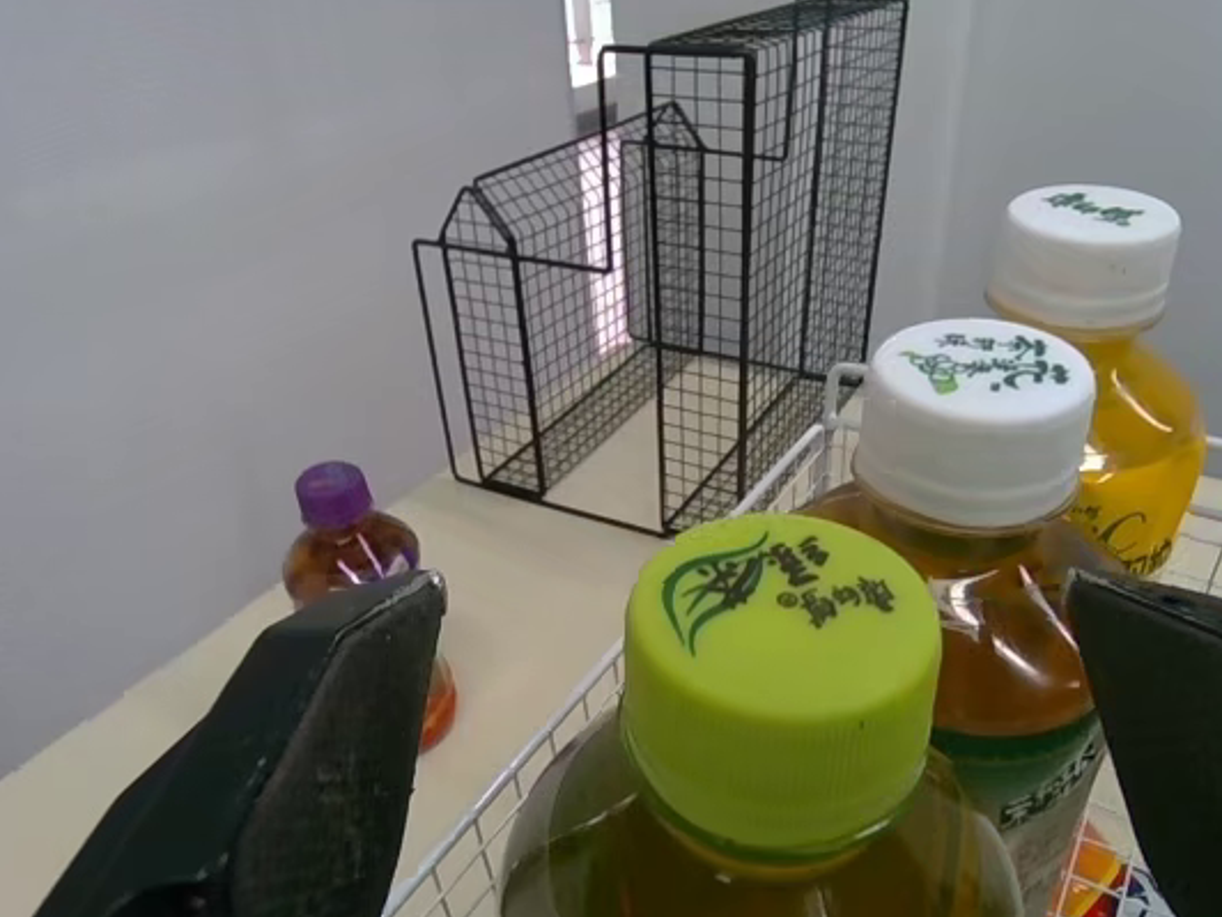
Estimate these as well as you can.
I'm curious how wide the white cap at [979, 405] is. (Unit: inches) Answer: That'd be about 1.2 in.
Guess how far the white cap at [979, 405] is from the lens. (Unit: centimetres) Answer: Around 11.6 cm.
